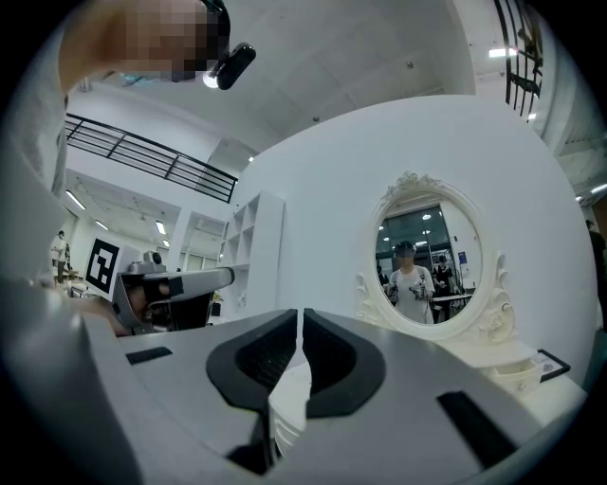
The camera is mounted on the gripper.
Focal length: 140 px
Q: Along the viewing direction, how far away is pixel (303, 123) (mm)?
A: 3629 millimeters.
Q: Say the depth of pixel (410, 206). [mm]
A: 572 millimeters.
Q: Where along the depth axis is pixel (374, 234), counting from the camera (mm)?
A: 644 millimeters.
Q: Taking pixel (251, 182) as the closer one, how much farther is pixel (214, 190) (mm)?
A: 629 millimeters.
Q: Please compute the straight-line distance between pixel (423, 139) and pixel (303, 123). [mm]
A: 4335 millimeters.
